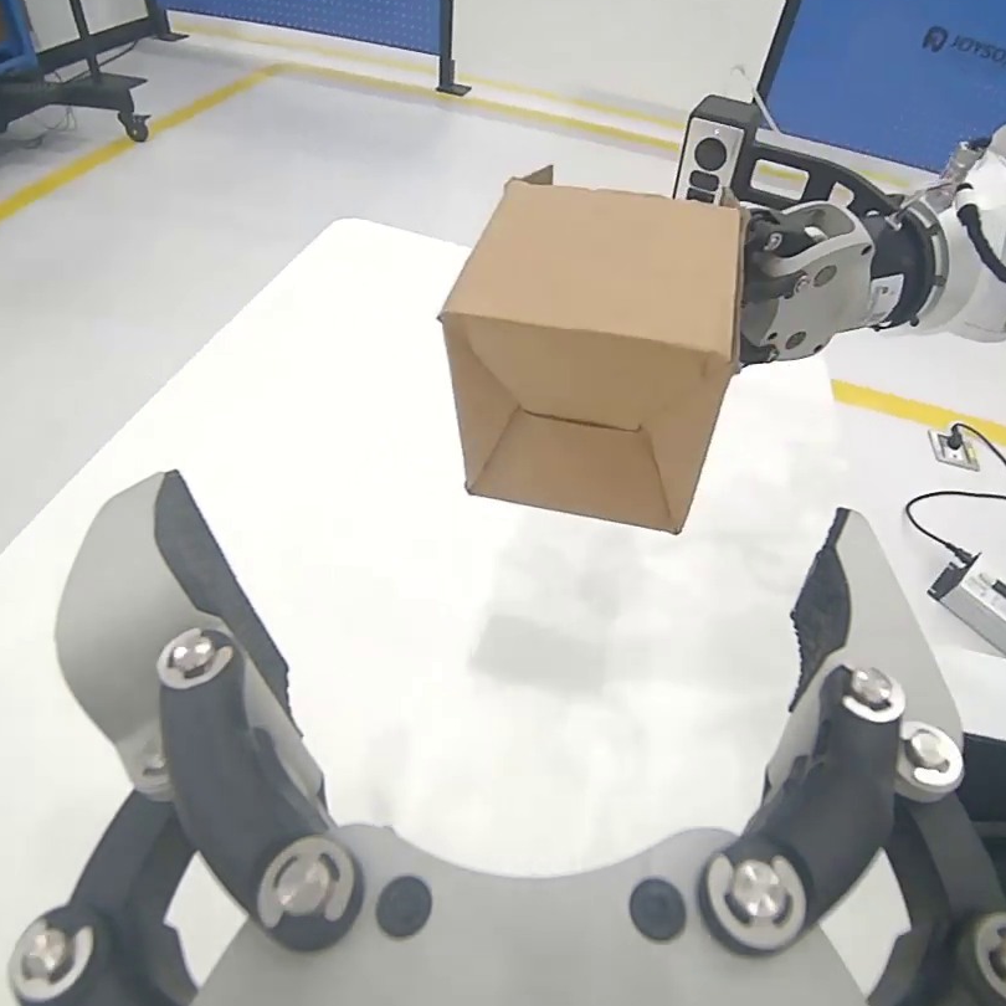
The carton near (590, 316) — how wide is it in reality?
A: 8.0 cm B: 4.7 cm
A

